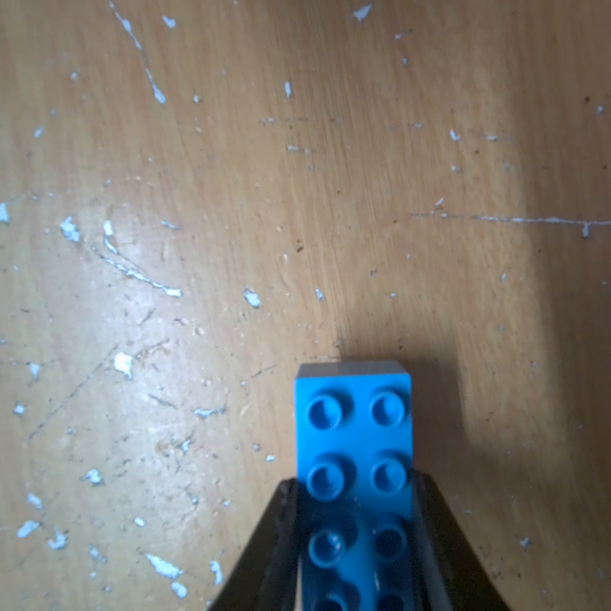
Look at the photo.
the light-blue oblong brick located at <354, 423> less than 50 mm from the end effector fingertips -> Yes.
